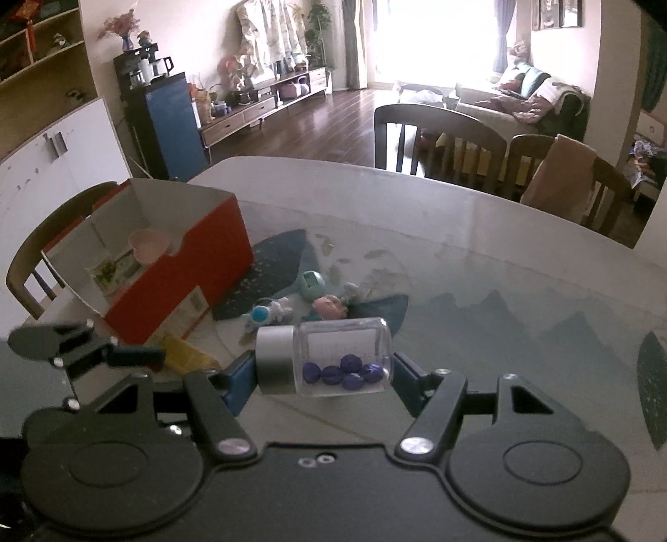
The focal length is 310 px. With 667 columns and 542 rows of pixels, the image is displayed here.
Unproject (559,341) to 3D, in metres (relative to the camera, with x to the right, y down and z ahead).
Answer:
(0.279, 0.066, 0.290)

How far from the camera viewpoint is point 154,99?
1.674m

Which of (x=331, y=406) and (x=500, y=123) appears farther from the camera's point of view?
(x=500, y=123)

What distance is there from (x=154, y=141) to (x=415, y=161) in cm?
197.3

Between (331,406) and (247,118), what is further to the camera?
(247,118)

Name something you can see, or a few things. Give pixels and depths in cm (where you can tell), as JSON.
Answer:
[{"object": "low TV cabinet", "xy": [267, 104], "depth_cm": 284.6}, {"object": "pale round dining table", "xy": [480, 217], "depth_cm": 45.6}, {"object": "tan cloth", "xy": [559, 179], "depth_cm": 71.9}, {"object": "sofa", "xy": [521, 96]}, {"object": "blue cabinet", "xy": [175, 121], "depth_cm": 193.2}]

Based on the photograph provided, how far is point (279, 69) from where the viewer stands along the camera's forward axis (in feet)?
10.231

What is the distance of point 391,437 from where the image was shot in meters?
0.251

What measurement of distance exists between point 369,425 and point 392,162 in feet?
7.695

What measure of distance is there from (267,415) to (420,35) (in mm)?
4887

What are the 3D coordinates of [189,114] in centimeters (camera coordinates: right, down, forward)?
(-109.0, -136.3, 202.3)

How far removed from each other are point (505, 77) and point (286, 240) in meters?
3.667

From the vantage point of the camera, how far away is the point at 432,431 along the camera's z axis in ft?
0.201

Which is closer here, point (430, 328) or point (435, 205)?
point (430, 328)

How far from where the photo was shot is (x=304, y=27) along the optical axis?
312.2 centimetres

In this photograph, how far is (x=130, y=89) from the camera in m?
1.635

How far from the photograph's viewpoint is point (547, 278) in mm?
355

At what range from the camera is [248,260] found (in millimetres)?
410
